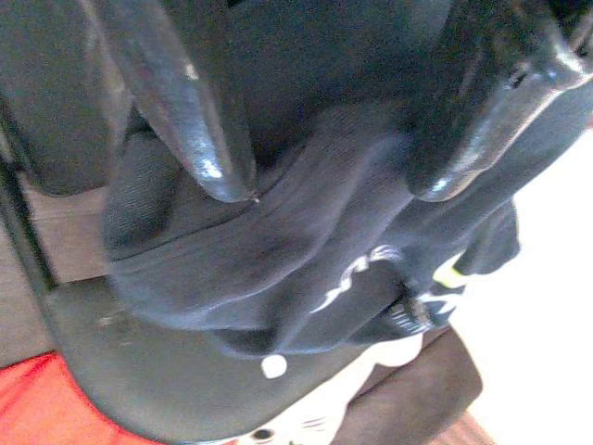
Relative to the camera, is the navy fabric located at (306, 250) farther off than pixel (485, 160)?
yes
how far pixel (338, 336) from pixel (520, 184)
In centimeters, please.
I'd say 14.4 cm.
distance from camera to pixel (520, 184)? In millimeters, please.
It's roughly 140 mm from the lens.
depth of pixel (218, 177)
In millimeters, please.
Its depth is about 78 mm.
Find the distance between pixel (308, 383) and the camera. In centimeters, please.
I'd estimate 34.6 cm.
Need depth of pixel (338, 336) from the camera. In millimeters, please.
The depth is 239 mm.
